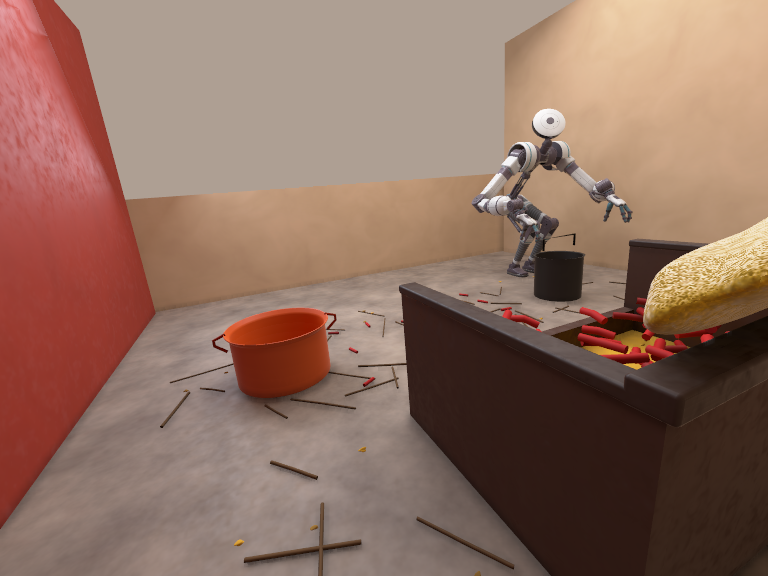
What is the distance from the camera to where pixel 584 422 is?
0.580m

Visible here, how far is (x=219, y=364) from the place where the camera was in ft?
6.114

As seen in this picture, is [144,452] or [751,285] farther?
[144,452]

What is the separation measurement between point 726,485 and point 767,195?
2.536 meters

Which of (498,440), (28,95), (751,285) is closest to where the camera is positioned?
(751,285)

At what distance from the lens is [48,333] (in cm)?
135.8

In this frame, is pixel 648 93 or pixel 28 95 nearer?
pixel 28 95

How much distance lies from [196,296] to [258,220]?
880 mm

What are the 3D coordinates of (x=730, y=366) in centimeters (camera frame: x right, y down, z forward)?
(49.1, 11.1, 48.7)

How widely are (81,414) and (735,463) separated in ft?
6.944

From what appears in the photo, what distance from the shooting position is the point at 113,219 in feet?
7.722

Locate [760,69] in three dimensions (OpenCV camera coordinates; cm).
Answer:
(226.2, -131.3, 206.5)

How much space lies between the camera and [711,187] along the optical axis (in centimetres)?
237.2

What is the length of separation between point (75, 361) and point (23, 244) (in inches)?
20.95

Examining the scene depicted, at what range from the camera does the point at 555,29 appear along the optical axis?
3.197 m

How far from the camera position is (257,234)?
3191 mm

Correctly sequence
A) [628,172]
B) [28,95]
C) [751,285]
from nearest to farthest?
[751,285]
[28,95]
[628,172]

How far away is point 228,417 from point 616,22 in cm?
384.4

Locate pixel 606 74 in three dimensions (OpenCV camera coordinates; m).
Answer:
(1.852, -1.777, 2.861)

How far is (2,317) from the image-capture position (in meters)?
1.124

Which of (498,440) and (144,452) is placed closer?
(498,440)

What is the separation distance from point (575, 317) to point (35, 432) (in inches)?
99.82

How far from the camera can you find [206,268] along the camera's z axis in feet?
10.103
